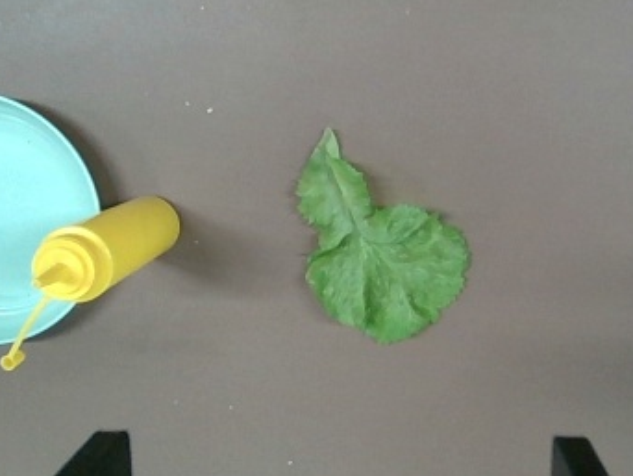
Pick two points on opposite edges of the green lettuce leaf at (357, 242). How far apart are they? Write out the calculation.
True size: about 14.6 cm
Opposite edges: (296, 195), (443, 310)
Size in the image = sqrt((443 - 296)^2 + (310 - 195)^2) = 187 px
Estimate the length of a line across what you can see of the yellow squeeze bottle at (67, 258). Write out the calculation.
True size: about 4.7 cm
Opposite edges: (48, 234), (97, 297)
Size in the image = sqrt((97 - 48)^2 + (297 - 234)^2) = 80 px
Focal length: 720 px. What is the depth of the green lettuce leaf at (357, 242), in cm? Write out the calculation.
Depth = focal length * true size / size in the image = 720 * 14.6 / 187 = 56.2 cm
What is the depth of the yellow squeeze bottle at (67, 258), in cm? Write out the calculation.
Depth = focal length * true size / size in the image = 720 * 4.7 / 80 = 42.3 cm
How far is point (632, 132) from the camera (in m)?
0.54
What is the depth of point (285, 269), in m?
0.57
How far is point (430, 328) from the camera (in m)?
0.57
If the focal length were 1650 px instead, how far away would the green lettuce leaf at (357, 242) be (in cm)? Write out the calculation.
Depth = focal length * true size / size in the image = 1650 * 14.6 / 187 = 128.8 cm
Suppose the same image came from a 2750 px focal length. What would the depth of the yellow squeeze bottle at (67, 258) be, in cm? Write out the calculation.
Depth = focal length * true size / size in the image = 2750 * 4.7 / 80 = 161.6 cm
